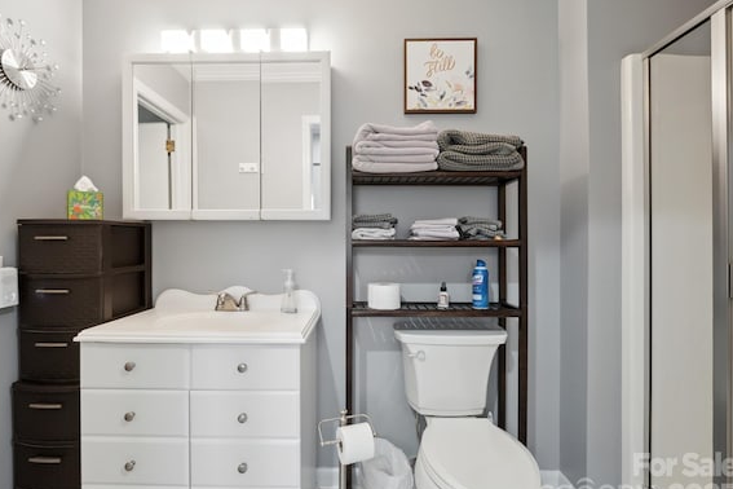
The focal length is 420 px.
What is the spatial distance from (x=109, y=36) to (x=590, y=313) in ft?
8.45

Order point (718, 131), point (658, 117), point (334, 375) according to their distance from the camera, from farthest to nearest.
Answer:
1. point (334, 375)
2. point (658, 117)
3. point (718, 131)

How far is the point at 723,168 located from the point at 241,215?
1.83 metres

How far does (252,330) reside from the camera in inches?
60.5

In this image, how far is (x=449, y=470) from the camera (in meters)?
1.35

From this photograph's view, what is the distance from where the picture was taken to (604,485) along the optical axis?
182 cm

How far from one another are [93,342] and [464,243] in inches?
57.2

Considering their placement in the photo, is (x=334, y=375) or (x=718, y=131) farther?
(x=334, y=375)

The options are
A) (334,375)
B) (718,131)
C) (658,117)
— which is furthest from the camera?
(334,375)

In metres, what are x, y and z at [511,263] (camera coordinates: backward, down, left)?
(-2.07, 0.09, -0.70)

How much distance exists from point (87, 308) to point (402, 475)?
1.44m

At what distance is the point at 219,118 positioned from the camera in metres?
1.95

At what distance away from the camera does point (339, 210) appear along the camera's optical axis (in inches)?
81.2

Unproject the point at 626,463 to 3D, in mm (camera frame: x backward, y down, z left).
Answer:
(-1795, 917, -1085)

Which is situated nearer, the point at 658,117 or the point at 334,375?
the point at 658,117

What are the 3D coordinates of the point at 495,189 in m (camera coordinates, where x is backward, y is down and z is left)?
(-2.06, -0.26, -0.62)

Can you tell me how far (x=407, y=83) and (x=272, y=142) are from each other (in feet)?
2.31

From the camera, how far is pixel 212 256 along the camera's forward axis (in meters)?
2.06

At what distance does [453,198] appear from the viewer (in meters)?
2.06

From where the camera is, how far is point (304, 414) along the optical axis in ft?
5.24

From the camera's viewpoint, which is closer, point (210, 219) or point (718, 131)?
point (718, 131)

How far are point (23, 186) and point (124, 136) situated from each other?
1.49ft

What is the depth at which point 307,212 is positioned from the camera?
1.93 m
